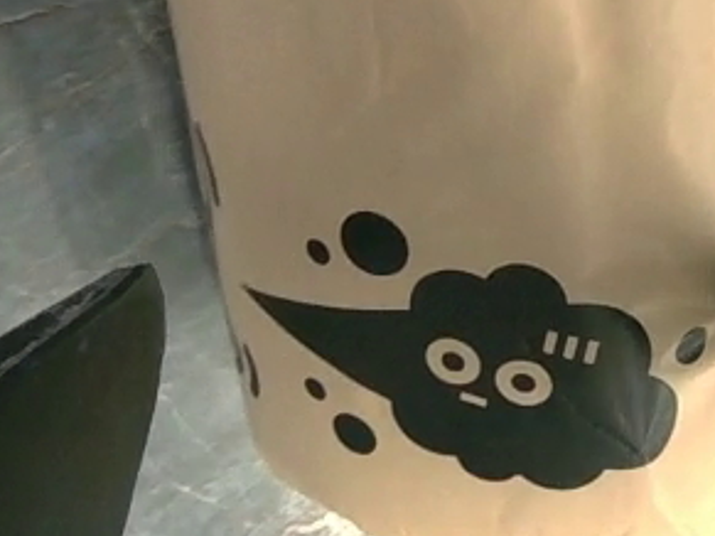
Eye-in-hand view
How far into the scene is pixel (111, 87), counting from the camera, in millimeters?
202 millimeters or so.

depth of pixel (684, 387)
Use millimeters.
Maybe 148 millimeters.

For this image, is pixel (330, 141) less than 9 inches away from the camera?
yep

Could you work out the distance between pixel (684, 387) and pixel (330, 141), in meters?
About 0.060 meters, straight-line.

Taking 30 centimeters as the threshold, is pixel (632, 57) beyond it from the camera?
nope

